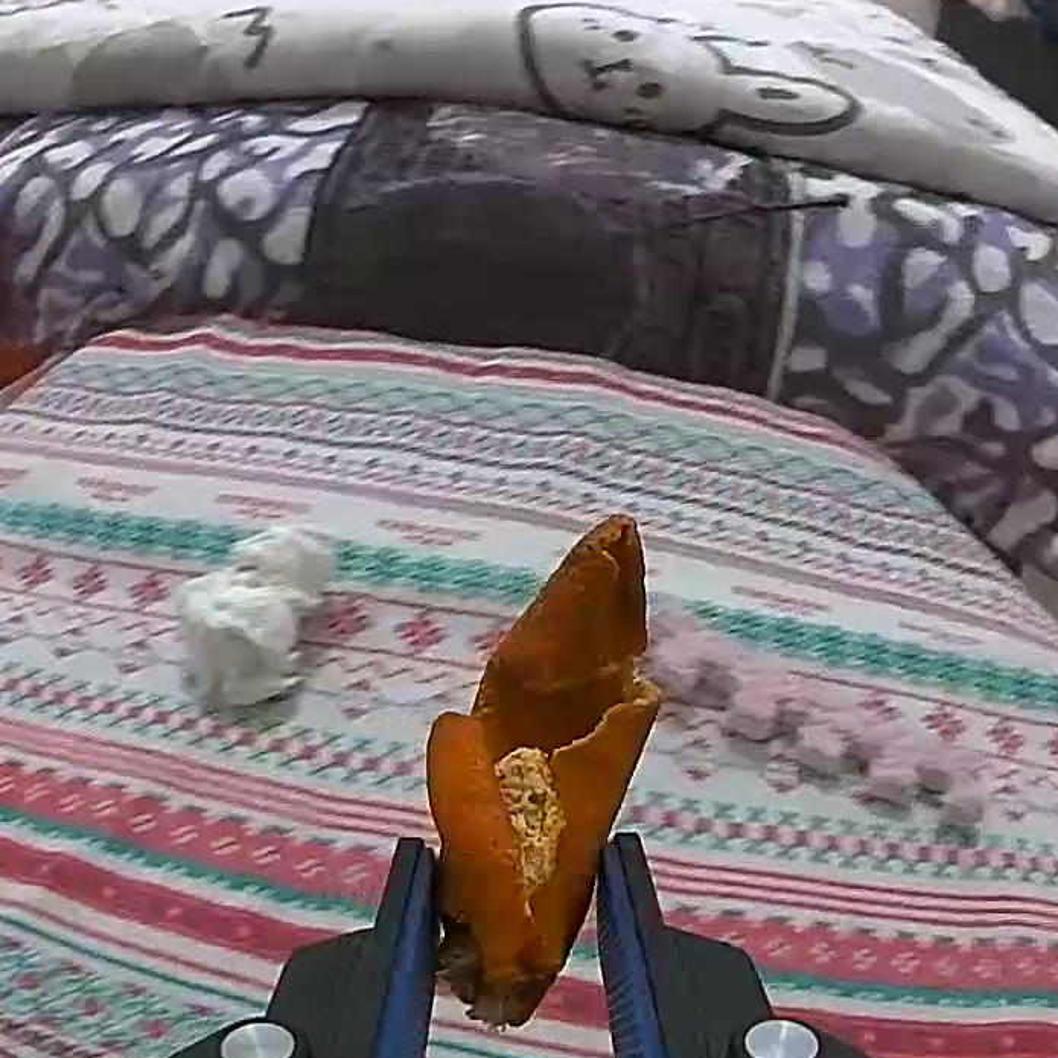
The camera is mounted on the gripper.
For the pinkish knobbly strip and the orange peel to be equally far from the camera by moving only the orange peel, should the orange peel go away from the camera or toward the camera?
Away from the camera
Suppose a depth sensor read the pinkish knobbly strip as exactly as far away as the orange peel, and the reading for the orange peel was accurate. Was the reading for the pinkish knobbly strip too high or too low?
Too low
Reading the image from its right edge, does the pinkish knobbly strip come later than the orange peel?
No
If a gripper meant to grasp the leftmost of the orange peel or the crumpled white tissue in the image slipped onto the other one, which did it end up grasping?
The orange peel
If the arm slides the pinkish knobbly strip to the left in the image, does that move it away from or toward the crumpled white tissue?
Toward
